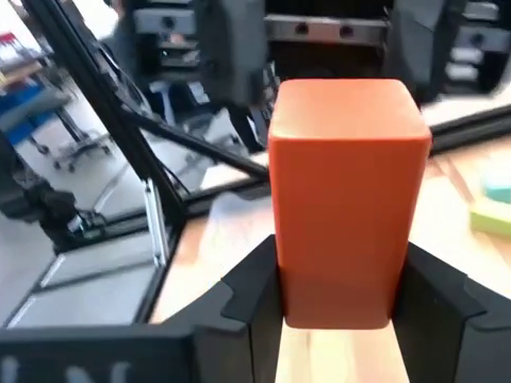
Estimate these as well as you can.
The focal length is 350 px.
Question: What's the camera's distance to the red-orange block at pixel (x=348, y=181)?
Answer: approximately 7.1 centimetres

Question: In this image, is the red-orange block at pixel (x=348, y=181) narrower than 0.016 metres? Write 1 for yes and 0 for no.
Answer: 0

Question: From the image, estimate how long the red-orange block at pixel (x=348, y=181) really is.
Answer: approximately 6.9 centimetres

